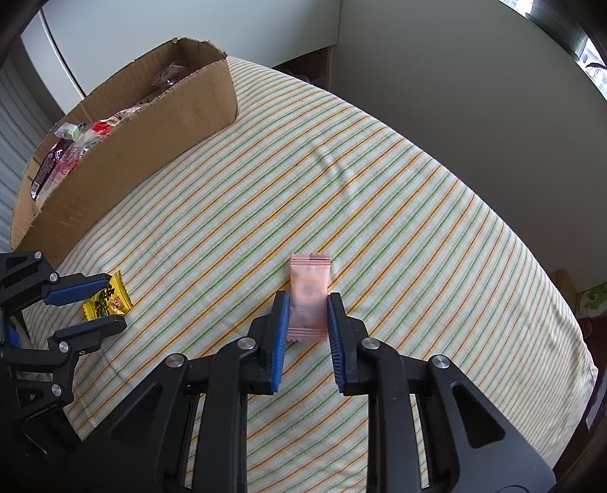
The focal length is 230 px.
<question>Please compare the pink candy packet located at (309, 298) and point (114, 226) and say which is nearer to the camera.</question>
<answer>The pink candy packet located at (309, 298), by the look of it.</answer>
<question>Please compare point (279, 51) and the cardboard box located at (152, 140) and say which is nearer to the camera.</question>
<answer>The cardboard box located at (152, 140), by the look of it.</answer>
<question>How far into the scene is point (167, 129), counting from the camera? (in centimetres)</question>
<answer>Depth: 13.5cm.</answer>
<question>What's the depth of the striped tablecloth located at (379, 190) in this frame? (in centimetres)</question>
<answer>Around 15.4cm.</answer>
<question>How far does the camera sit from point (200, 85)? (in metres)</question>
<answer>The depth is 0.124m.</answer>
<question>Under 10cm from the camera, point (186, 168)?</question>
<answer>no</answer>
